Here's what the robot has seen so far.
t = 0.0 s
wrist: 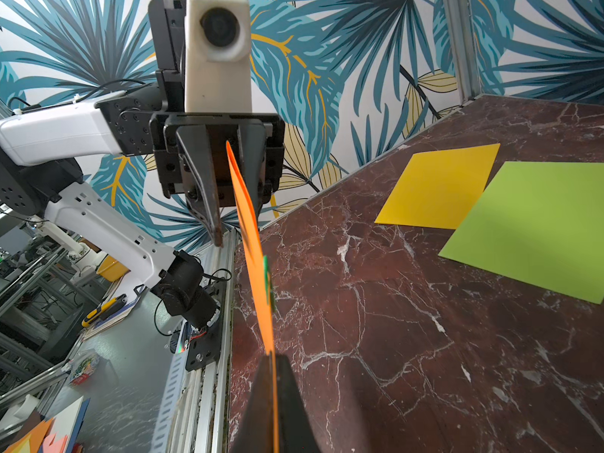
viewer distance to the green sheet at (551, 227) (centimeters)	35.7
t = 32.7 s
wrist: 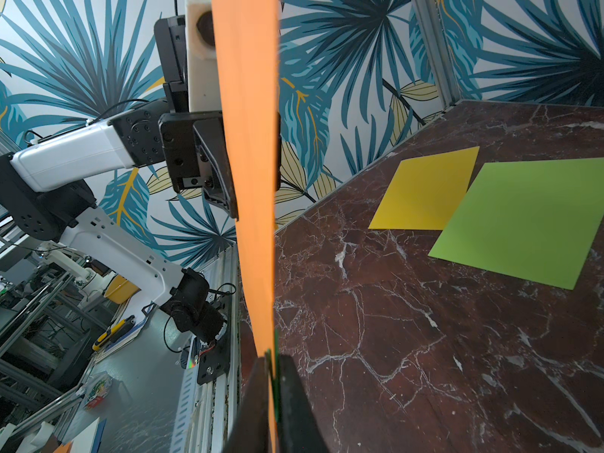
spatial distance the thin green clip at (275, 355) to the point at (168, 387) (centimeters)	56.2
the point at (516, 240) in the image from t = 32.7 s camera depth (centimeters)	37.2
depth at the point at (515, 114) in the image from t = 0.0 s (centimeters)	54.6
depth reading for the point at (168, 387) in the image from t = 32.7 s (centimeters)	50.0
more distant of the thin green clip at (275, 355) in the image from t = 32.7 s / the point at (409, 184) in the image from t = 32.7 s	point at (409, 184) in the image from t = 32.7 s
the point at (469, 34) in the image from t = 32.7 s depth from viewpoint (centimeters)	60.5
